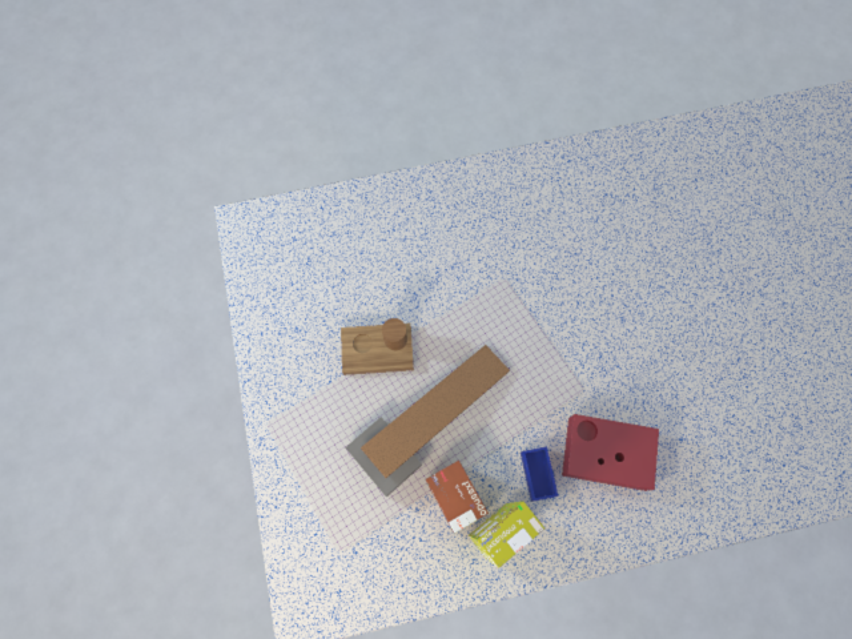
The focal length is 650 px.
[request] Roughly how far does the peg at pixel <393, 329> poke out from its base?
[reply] 5.2 cm
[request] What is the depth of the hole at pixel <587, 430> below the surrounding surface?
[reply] 1.2 cm
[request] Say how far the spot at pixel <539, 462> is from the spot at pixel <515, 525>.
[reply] 20.1 cm
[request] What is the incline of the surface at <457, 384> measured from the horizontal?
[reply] 10 degrees
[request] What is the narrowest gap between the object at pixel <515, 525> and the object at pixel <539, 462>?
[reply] 2.9 cm
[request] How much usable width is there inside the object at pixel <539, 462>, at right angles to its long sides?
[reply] 2.8 cm
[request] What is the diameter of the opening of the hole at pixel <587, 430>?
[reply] 2.9 cm
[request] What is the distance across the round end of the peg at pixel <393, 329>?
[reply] 3.4 cm
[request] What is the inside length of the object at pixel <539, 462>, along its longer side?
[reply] 6.1 cm
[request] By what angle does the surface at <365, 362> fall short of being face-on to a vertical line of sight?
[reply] 0 degrees
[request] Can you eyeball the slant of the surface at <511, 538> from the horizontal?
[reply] 0 degrees
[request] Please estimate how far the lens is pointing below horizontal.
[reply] 73 degrees
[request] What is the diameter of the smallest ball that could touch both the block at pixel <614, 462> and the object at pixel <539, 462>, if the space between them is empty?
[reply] 1.5 cm
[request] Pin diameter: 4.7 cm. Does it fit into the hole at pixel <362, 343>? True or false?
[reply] False
